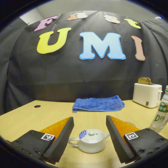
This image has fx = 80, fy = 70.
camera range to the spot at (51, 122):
0.30 m
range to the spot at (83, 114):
0.39 m
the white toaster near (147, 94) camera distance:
0.35 m
